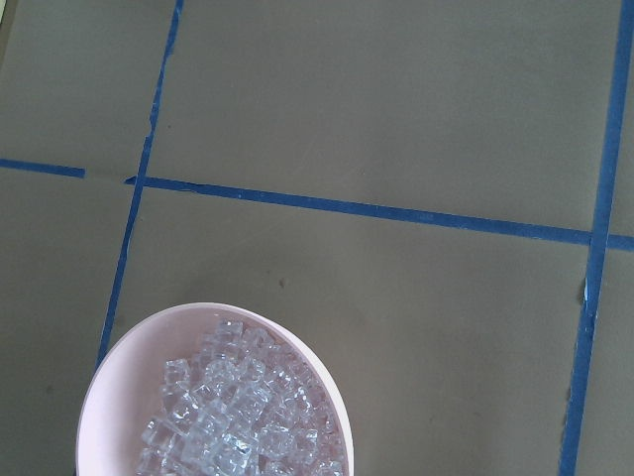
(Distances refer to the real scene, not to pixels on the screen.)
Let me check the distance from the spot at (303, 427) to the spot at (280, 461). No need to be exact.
3 centimeters.
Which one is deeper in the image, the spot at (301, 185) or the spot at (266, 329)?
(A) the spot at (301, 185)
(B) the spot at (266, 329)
(A)
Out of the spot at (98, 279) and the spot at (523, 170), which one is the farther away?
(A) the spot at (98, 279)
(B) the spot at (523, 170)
(A)
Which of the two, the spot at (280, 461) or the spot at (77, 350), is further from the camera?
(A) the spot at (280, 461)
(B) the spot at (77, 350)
(B)
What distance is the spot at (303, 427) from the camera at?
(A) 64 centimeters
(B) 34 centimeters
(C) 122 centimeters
(B)
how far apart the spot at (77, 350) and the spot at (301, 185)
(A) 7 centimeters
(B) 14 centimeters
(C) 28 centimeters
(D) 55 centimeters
(C)
